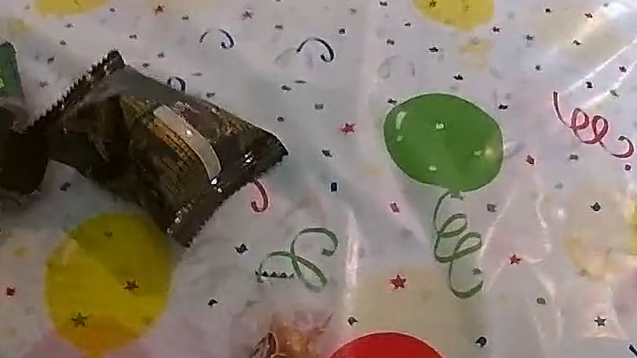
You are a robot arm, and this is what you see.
From the image, the width of the dark wrapper @ (159, 148) is estimated at 4.0 centimetres.
Looking through the camera, the dark wrapper @ (159, 148) is about 20.8 centimetres away.
